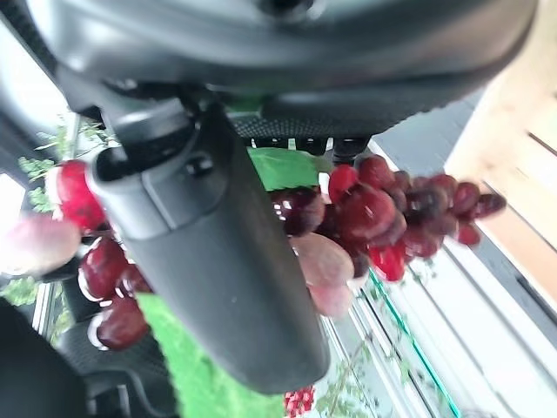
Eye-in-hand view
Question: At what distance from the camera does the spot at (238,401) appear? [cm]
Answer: 9.0 cm.

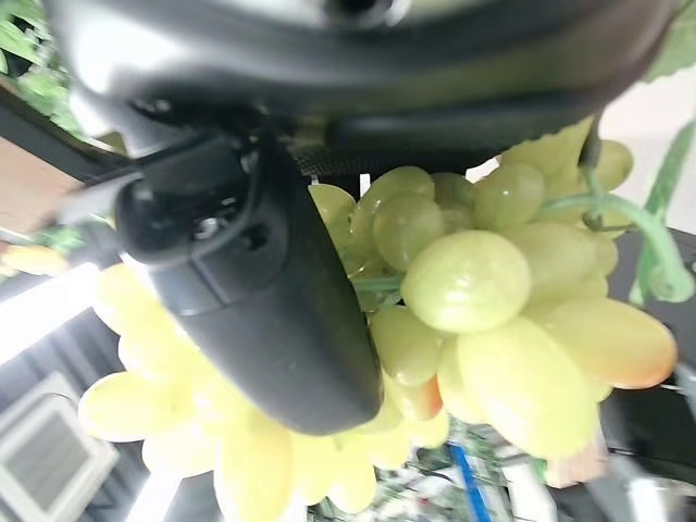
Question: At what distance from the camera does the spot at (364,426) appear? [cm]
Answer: 10.3 cm.

